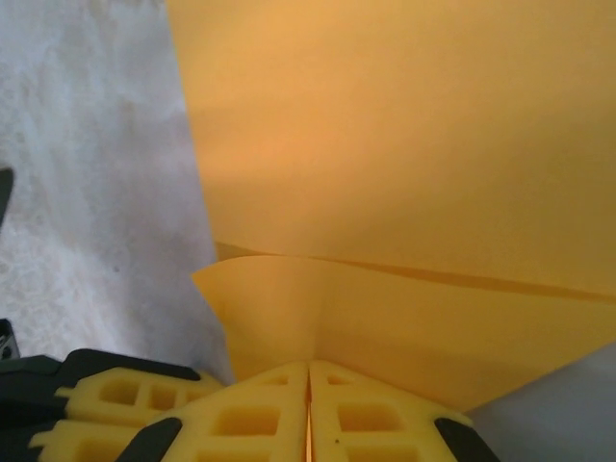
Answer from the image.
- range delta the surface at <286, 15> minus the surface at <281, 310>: -2.0 cm
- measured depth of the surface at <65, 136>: 16.7 cm
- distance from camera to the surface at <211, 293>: 11.7 cm
